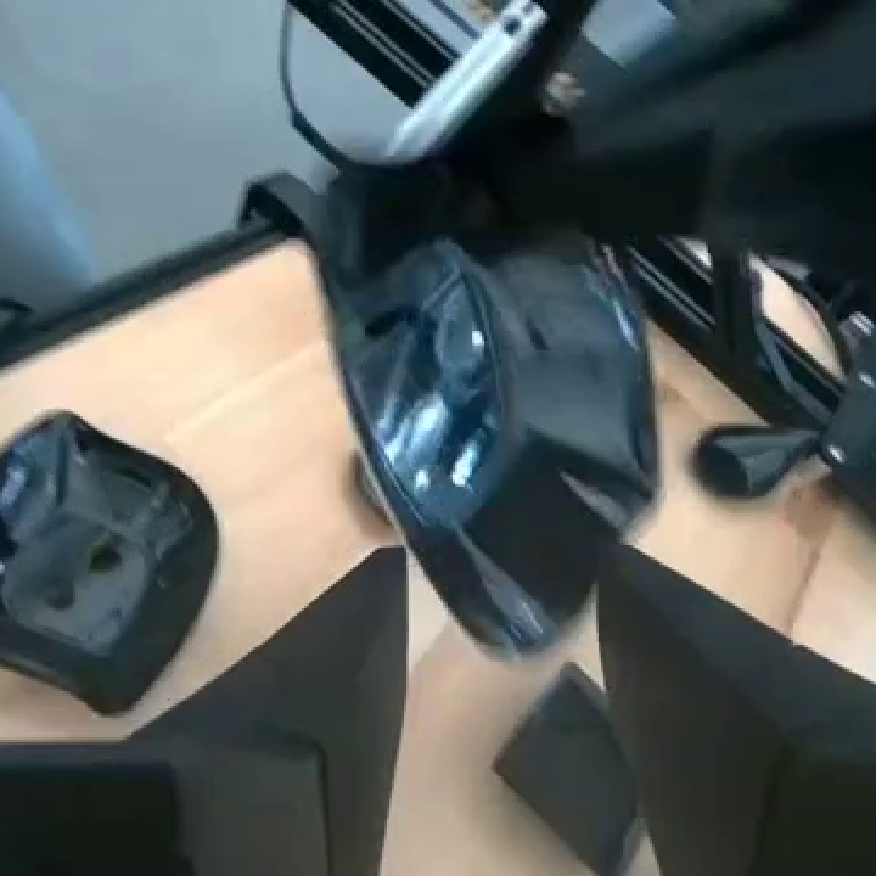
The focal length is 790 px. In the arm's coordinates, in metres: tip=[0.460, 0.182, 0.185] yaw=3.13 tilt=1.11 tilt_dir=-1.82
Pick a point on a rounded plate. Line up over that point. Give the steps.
Rounded plate: pixel (504, 439)
Where the gripper would land: (212, 865)
Gap right in the picture ≈ 0.000 m
Gap up in the picture ≈ 0.025 m
Picture right, in the arm's axes = (cos(yaw), sin(yaw)) = (cos(3.13), sin(3.13)) = (-1.000, 0.012)
Picture up, in the arm's axes = (-sin(yaw), cos(yaw)) = (-0.012, -1.000)
Move = gap right × picture right + gap up × picture up = 0.000 × (-1.000, 0.012) + 0.025 × (-0.012, -1.000) = (0.000, -0.025) m
Goal = tip + move = (0.460, 0.182) + (0.000, -0.025) = (0.460, 0.157) m
Distance to move = √(0.000² + (-0.025)²) = 0.025 m
Lined up before moving (within 0.02 m)? 0.025 ≥ 0.02, so no
